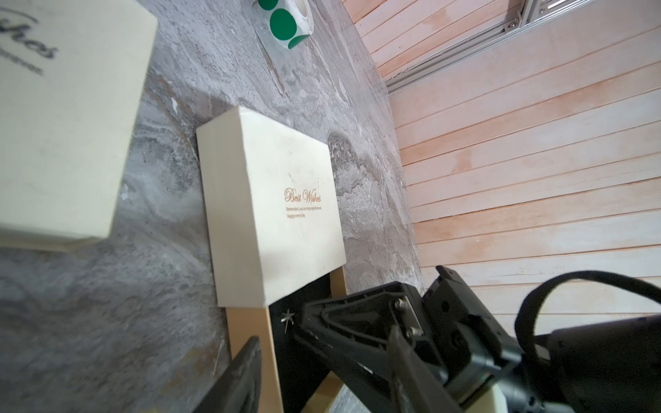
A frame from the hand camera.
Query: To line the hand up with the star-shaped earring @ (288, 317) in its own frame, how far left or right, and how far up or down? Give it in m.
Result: Left 0.022 meters and down 0.028 meters
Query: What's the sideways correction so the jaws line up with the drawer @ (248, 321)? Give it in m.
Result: Left 0.037 meters
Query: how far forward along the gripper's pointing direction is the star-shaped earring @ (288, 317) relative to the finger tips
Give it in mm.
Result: 35 millimeters
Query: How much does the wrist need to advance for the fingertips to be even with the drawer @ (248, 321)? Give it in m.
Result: 0.016 meters
